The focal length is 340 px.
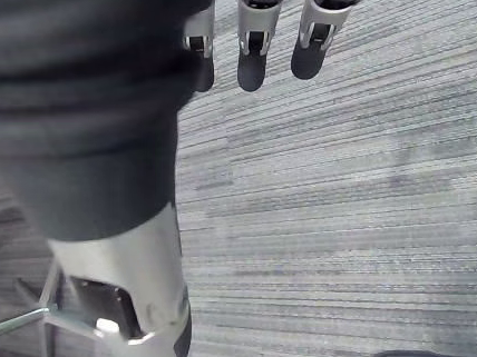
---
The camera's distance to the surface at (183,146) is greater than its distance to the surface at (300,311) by one hundred seventeen millimetres.
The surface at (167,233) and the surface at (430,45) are five hundred eighty-five millimetres apart.
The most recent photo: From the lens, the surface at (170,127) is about sixty-seven millimetres away.
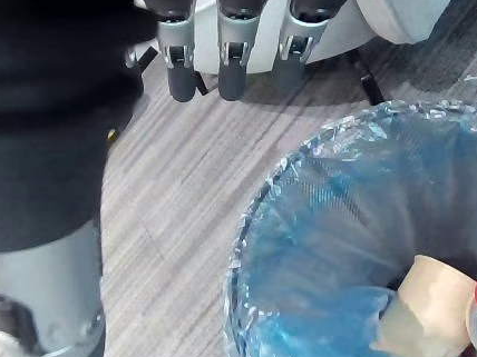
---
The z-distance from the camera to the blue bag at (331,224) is three hundred twenty-eight millimetres.
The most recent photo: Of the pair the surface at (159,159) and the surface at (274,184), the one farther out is the surface at (159,159).
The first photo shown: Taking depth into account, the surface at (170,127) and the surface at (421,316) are five hundred seventy-five millimetres apart.
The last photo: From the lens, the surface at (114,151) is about one thousand one hundred thirty-five millimetres away.
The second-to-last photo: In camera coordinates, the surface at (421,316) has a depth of five hundred twenty-four millimetres.
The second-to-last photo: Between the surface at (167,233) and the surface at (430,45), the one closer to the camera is the surface at (167,233).
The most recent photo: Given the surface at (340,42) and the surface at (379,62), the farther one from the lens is the surface at (379,62).
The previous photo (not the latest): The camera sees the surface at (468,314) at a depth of five hundred one millimetres.
